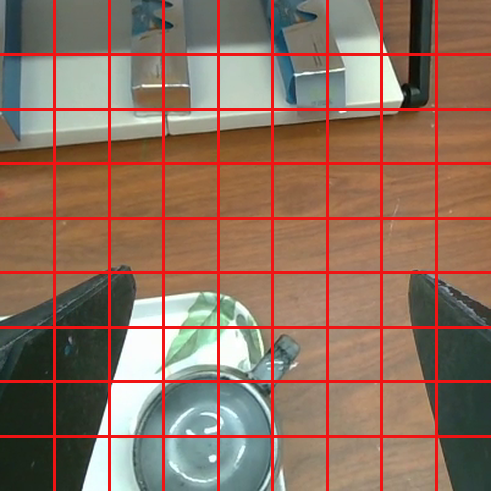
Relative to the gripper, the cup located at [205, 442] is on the left.
